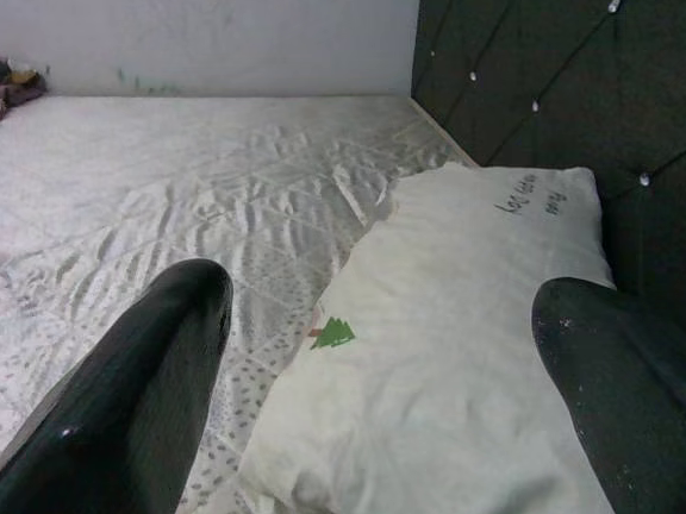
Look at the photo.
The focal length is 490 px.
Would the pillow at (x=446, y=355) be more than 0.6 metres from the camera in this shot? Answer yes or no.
No.
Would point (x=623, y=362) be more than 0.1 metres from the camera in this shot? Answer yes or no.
No.
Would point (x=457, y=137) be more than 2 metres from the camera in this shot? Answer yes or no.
No.
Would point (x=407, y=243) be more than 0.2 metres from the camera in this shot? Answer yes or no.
Yes.
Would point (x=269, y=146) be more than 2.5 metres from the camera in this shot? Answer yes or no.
No.
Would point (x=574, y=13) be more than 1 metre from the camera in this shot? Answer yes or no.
No.
